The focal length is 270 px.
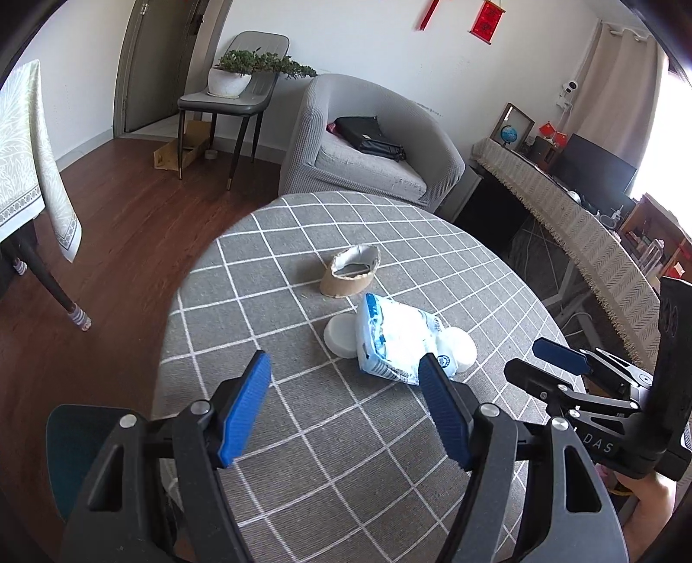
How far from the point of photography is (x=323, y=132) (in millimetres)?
833

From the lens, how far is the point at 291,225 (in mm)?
245

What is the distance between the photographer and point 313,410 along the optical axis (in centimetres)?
13.9

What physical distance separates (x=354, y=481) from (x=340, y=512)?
2.0cm

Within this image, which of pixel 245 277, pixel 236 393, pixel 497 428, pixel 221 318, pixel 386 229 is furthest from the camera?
pixel 386 229

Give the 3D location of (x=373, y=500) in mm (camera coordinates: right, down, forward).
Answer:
(17, 117, 111)

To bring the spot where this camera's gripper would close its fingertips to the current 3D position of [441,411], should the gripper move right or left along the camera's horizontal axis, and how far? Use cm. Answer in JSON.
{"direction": "right", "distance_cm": 3.7}

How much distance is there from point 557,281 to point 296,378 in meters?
1.525

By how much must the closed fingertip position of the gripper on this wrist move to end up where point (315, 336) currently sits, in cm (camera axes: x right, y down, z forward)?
(-1.8, -0.1, 4.5)

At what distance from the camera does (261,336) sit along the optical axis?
0.160 metres

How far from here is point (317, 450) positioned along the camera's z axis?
12.4 cm

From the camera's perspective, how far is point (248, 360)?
146mm

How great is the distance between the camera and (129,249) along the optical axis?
2.422 feet

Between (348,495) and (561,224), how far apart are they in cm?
112.5

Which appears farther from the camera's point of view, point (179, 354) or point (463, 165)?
point (463, 165)

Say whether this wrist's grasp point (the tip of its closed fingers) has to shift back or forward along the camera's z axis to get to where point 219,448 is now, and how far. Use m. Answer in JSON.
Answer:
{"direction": "back", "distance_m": 0.069}

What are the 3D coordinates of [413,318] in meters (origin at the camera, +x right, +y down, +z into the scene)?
(0.052, 0.024, 0.191)

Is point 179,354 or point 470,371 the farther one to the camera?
point 470,371

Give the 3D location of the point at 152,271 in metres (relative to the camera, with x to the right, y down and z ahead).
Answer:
(-0.643, -0.051, 0.722)

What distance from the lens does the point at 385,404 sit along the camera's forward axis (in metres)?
0.157

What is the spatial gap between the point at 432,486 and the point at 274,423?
0.105 meters

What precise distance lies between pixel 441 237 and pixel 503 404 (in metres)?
0.239

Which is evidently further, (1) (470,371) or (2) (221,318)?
(1) (470,371)

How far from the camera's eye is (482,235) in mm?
1519

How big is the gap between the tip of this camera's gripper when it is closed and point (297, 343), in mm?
46

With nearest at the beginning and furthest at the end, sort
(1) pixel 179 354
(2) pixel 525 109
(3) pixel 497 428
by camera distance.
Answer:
1. (3) pixel 497 428
2. (1) pixel 179 354
3. (2) pixel 525 109
